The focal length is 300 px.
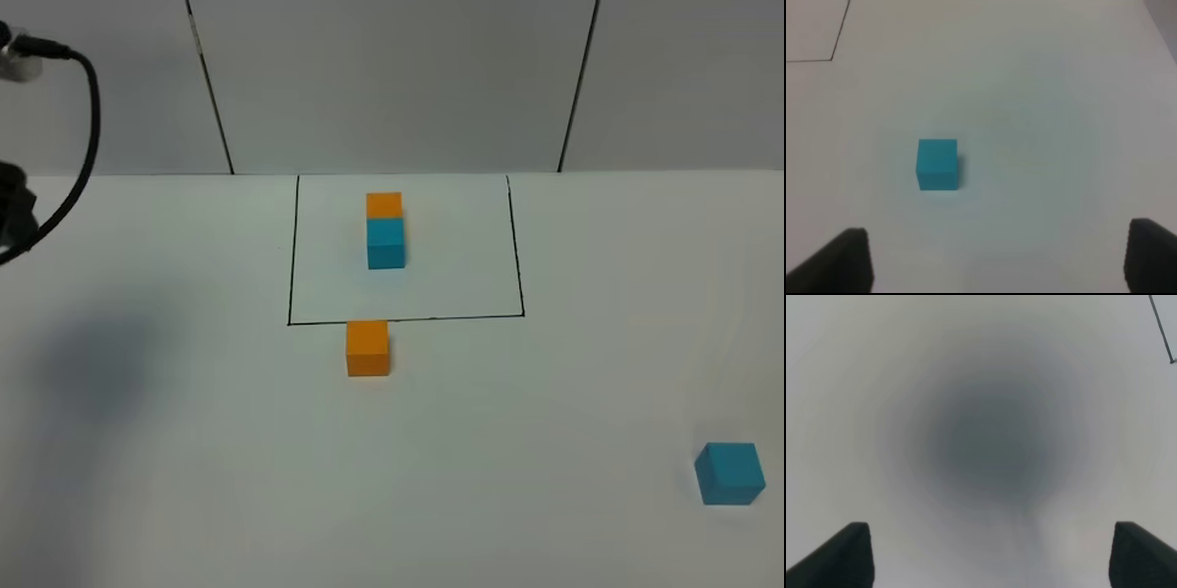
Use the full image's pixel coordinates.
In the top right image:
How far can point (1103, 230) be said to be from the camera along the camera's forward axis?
33.1 centimetres

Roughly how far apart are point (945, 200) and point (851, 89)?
0.758 ft

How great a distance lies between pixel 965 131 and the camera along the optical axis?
40.8cm

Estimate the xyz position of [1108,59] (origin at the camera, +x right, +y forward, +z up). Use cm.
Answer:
(20.5, 50.0, 12.4)

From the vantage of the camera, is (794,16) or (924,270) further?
(794,16)

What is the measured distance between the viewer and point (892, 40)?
0.520m

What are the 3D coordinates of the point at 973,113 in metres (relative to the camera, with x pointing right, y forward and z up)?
(-0.012, 0.429, 0.032)

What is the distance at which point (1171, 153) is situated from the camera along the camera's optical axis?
0.394 meters

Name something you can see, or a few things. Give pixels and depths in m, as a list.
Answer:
- teal cube [937,164]: 0.328 m

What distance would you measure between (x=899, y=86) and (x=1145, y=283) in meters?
0.411

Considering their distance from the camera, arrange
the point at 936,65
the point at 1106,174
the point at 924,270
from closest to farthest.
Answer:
the point at 924,270
the point at 1106,174
the point at 936,65

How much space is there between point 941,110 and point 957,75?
0.238 feet

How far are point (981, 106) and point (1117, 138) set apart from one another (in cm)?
18.7

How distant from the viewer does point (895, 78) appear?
18.38 inches

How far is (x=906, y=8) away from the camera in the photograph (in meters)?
0.577

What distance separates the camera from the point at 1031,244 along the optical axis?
0.320 m

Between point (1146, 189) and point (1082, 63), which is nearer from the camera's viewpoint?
point (1146, 189)

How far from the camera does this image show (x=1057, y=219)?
33.8cm
